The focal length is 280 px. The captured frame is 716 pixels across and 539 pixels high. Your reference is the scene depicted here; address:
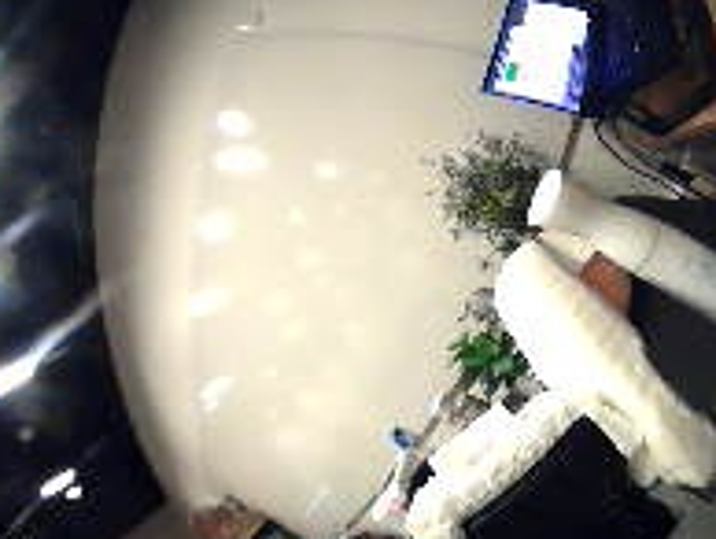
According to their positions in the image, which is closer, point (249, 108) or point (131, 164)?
point (249, 108)

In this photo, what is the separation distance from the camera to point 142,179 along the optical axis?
1405 mm

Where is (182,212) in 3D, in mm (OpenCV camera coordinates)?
(-885, -279, 1259)

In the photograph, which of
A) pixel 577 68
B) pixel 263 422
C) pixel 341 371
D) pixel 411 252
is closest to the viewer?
pixel 577 68

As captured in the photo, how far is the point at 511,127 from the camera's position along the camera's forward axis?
604 mm

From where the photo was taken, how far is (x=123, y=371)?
250.7cm

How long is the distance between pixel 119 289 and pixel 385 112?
2.496 m

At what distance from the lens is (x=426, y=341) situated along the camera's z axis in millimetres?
852

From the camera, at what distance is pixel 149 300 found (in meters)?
1.665

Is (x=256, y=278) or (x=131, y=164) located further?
(x=131, y=164)

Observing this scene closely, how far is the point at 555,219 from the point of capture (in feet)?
0.642

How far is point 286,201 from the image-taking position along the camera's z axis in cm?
95.2

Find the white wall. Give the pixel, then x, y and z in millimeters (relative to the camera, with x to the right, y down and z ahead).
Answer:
[274,241], at (-308, -101, 1014)

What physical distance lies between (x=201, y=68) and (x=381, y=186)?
1082 mm

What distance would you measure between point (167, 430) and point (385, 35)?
3448 mm

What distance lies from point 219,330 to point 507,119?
1453 mm

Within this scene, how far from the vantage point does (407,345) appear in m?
0.883

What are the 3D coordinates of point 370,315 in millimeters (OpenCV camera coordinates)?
(42, 152, 914)
